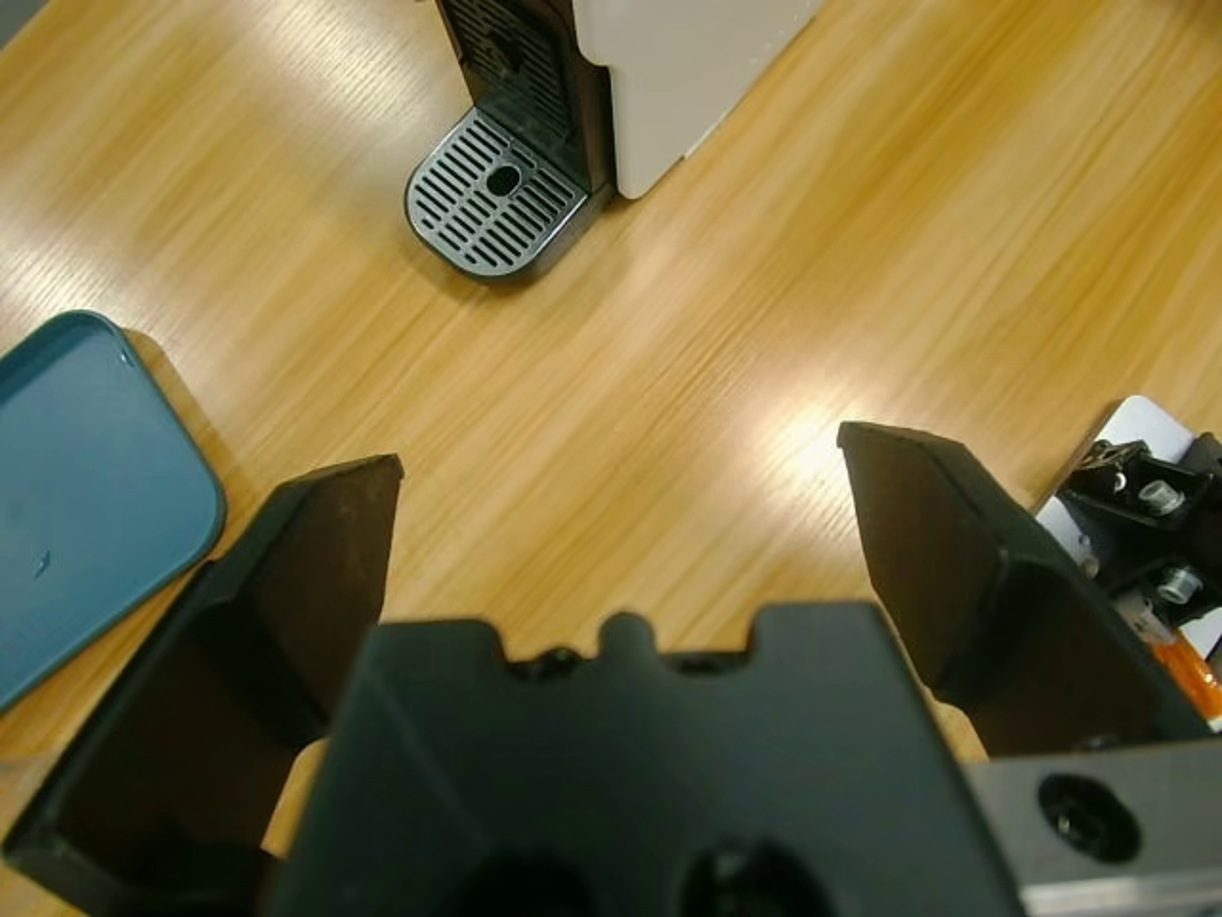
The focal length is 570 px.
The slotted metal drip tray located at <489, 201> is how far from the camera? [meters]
0.300
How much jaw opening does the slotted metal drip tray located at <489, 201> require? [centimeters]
8.1
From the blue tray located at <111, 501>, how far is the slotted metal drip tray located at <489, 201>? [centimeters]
26.8
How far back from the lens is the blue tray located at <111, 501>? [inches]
12.3
